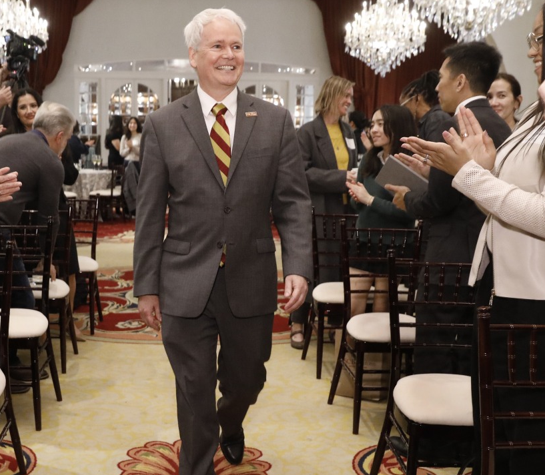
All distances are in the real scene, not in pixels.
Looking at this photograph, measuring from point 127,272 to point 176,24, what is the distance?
7.46 m

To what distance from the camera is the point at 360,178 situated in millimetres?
4212

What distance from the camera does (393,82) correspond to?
1338 cm

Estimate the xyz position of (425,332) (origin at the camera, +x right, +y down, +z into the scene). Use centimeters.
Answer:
(64, 40, 301)

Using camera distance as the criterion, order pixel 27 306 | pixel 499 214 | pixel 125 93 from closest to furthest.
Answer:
pixel 499 214, pixel 27 306, pixel 125 93

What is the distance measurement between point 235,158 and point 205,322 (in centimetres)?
55

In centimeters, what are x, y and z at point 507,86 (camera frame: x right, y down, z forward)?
(148, -95, 450)

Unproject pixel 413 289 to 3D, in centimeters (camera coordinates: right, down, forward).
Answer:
(60, 22, 304)

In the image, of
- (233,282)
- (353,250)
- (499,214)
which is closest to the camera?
(499,214)

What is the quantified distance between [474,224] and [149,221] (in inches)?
54.7

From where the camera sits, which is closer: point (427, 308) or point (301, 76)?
point (427, 308)

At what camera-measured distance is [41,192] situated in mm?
3815

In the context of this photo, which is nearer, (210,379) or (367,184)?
(210,379)

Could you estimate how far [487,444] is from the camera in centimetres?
171

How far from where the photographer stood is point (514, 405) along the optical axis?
187 centimetres

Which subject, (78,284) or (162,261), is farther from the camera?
(78,284)

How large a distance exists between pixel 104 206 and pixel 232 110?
8330 mm

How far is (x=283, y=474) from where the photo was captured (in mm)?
2897

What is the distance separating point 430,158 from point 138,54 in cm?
1185

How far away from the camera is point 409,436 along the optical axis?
234cm

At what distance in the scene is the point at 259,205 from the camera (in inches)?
93.7

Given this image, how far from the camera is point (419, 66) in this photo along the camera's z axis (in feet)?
43.8

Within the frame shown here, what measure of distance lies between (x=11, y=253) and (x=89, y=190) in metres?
7.83
